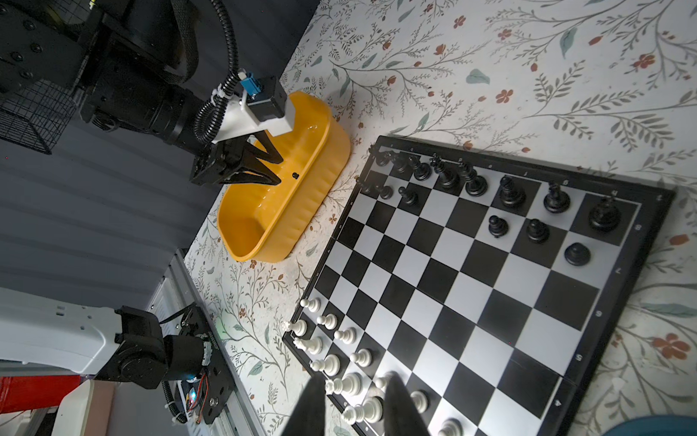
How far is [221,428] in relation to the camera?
1.348 ft

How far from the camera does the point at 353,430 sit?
292 millimetres

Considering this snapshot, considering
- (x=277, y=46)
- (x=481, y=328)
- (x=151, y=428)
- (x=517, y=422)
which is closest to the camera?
(x=517, y=422)

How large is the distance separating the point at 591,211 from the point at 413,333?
17.2 cm

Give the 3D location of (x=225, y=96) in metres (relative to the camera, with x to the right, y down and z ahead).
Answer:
(-0.117, -0.108, 0.283)

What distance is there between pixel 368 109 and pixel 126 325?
0.444 metres

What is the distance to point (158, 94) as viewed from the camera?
29.5 centimetres

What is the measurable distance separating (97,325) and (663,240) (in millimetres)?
575

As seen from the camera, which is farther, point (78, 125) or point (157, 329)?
point (78, 125)

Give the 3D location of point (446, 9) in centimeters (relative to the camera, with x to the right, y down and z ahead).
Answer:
(13.7, -27.2, 40.7)

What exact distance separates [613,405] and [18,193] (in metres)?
0.834

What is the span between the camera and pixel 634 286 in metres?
0.201

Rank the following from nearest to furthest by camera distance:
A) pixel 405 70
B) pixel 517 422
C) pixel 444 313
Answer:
1. pixel 517 422
2. pixel 444 313
3. pixel 405 70

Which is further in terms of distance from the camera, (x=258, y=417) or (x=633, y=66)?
(x=258, y=417)

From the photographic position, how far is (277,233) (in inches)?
15.81

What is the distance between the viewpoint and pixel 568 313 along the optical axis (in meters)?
0.206

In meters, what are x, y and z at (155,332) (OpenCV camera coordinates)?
(-0.279, 0.156, 0.422)

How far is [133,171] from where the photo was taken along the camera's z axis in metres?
0.604

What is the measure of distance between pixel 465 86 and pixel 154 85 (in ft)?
1.099

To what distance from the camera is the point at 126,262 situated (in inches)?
25.90

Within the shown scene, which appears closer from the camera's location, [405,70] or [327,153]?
[327,153]

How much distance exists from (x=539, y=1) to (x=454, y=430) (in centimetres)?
41.4

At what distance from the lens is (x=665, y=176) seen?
0.210 m
